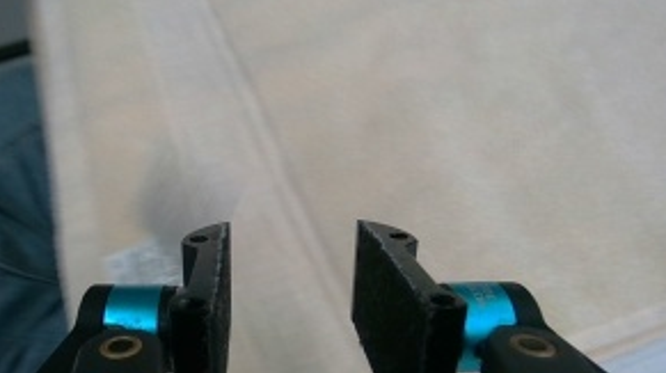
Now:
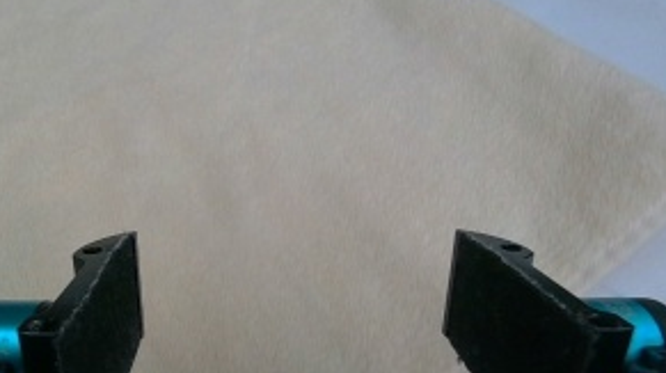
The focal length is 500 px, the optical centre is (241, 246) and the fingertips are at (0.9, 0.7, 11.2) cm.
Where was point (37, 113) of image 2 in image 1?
[387, 17]
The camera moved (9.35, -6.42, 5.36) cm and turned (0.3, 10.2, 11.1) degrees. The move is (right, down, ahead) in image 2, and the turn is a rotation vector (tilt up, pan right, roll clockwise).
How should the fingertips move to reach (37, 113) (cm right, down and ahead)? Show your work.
Same point in image 1: (387, 17)
Lens distortion: small
Without the rotation = (387, 17) rotated by (-0.3, -10.2, -11.1) degrees = (250, 12)
Parallax in x = 250 - 37 = 213 px
Pixels from centre = 250 - 241 = 9 px
Depth = (focal length * move right - pixels from centre * move ahead) / parallax = (500 * 9.35 - 9 * 5.36) / 213 = (4675 - 48.24) / 213 = 4626.76 / 213 = 21.7 cm
Right of the camera = (x - centre x) * depth / focal length = (37 - 241) * 21.7 / 500 = -8.9 cm
Down from the camera = (y - centre y) * depth / focal length = (113 - 246) * 21.7 / 500 = -5.8 cm
From the fingertips = (right, down, depth) - fingertips = (-8.9, -5.8, 21.7) - (0.9, 0.7, 11.2) = (-9.8, -6.5, 10.5) cm
Would the fingertips close on that exact spot? no
